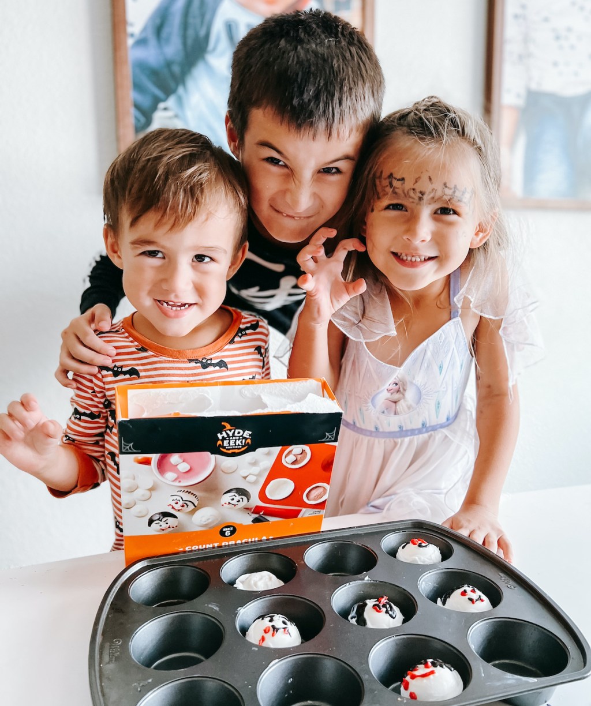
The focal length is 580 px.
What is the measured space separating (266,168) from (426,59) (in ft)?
2.79

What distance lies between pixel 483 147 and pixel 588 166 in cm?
101

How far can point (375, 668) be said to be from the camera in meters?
0.54

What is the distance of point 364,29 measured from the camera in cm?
131

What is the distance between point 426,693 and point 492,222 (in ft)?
2.11

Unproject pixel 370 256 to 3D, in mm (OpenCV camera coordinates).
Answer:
(111, -142, 861)

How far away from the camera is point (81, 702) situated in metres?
0.51

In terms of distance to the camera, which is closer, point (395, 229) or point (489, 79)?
point (395, 229)

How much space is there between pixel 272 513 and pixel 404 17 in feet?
4.06

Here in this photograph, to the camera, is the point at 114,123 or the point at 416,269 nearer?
the point at 416,269

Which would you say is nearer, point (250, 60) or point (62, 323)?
point (250, 60)

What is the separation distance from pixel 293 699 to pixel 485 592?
0.81ft

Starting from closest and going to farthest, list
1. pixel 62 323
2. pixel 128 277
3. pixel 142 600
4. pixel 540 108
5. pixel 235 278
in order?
pixel 142 600 → pixel 128 277 → pixel 235 278 → pixel 62 323 → pixel 540 108

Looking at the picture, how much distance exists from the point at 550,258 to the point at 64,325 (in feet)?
4.35

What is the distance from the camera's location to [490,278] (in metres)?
0.92

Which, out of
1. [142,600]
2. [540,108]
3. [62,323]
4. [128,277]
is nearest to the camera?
[142,600]

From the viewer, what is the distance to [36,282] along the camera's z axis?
1.24 metres

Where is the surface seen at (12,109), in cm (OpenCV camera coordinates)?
(-56, -48, 115)

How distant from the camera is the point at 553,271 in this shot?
1699mm

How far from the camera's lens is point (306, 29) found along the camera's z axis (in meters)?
0.80

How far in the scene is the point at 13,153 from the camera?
45.9 inches

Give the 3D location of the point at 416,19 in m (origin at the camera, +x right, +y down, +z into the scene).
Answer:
(0.29, -0.80, 1.39)

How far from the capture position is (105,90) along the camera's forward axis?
1195 mm
